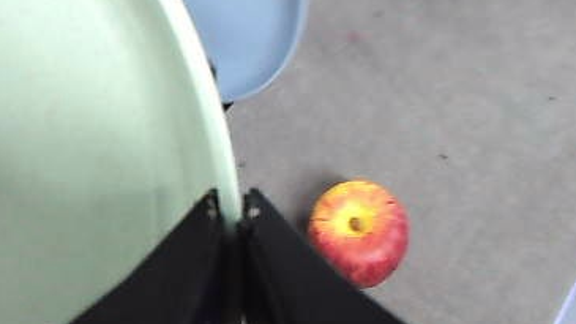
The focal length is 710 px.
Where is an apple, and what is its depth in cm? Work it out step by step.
Pixel: (359, 229)
Edge pixels: (325, 192), (397, 265)
Apparent size = sqrt((397 - 325)^2 + (265 - 192)^2) = 103 px
Physical size: about 7.0 cm
Distance = focal length * physical size / apparent size = 710 * 7.0 / 103 = 48.3 cm
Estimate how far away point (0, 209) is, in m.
0.173
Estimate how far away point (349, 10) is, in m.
0.671
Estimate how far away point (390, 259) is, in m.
0.497
